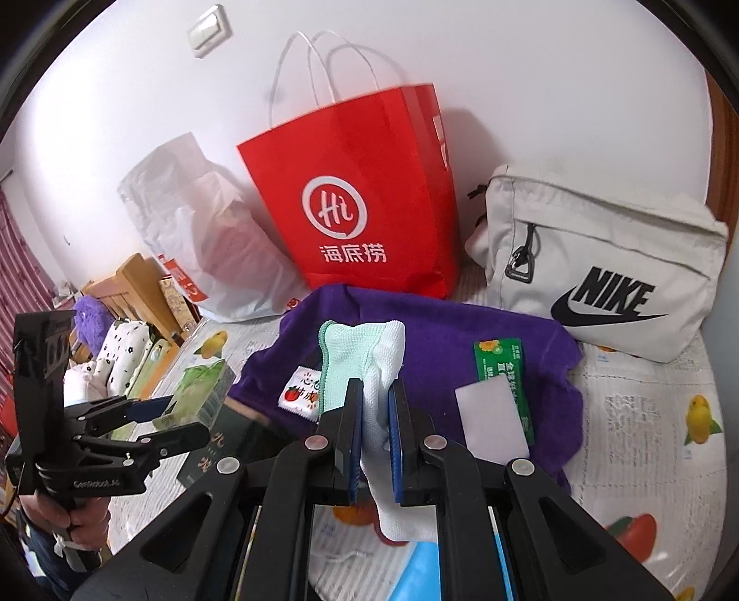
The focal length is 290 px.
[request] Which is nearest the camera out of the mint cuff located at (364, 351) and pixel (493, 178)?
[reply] the mint cuff located at (364, 351)
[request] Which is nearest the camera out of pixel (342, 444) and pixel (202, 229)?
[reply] pixel (342, 444)
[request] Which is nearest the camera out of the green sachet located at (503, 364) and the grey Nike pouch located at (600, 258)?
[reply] the grey Nike pouch
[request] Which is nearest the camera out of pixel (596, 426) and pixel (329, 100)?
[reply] pixel (596, 426)
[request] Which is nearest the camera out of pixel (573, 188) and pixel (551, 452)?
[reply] pixel (551, 452)
